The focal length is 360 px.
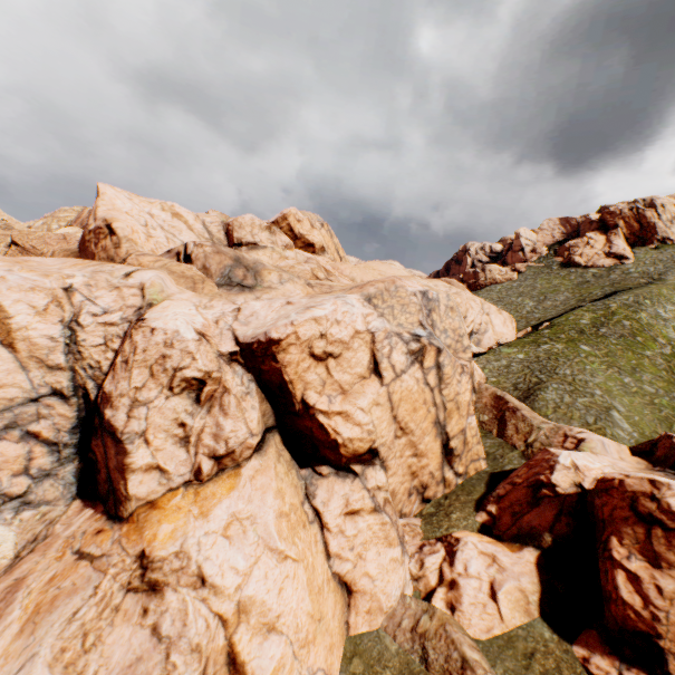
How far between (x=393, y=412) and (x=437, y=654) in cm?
1112

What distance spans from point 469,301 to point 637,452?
2316 cm

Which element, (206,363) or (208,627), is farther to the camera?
(206,363)

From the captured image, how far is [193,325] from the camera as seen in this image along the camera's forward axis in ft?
67.0

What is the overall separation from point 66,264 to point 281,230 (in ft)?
80.6

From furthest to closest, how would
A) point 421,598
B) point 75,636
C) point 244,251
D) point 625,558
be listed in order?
point 244,251
point 421,598
point 625,558
point 75,636

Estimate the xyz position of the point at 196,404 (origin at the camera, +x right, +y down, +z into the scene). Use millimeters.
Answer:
(-7304, 3484, 18523)

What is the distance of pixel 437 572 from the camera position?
1853cm

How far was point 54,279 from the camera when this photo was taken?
71.5 ft

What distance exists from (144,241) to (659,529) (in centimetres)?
3929

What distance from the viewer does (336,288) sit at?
3066cm

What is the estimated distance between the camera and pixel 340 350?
20.7 meters

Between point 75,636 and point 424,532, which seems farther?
point 424,532

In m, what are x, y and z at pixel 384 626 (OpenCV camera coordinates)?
(2.23, 13.78, 16.77)

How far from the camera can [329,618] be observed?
16030 mm

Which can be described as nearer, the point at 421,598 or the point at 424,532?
the point at 421,598

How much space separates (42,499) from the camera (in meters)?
19.8

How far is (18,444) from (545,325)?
5538cm

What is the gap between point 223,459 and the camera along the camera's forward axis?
18.0 m

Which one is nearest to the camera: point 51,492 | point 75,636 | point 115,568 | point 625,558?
point 75,636

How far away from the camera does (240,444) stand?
60.1 feet

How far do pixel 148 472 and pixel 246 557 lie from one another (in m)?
6.34

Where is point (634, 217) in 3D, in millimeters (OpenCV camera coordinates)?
(62808, -25473, 75731)
